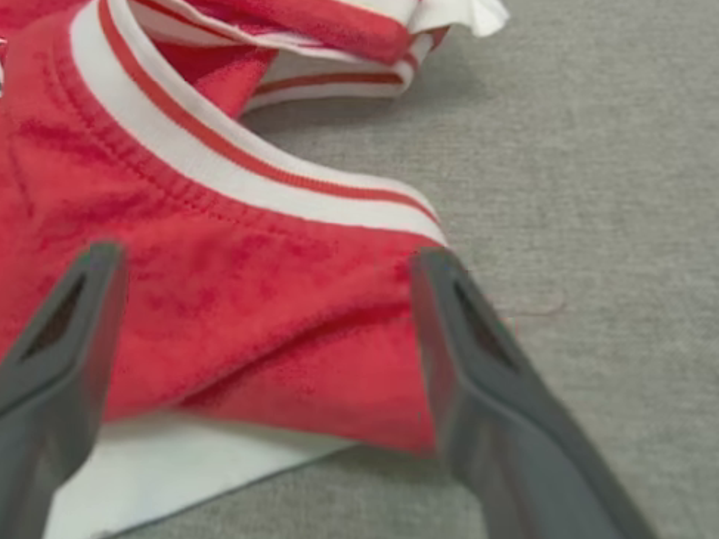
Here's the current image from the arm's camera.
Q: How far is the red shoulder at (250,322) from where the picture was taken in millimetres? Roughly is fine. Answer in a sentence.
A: The estimated depth of the red shoulder at (250,322) from the camera is 139mm.
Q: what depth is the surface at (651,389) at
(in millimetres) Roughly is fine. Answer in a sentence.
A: The camera sees the surface at (651,389) at a depth of 154mm.
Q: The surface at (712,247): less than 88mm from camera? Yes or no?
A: No
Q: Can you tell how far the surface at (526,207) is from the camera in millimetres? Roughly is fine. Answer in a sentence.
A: In camera coordinates, the surface at (526,207) has a depth of 189mm.
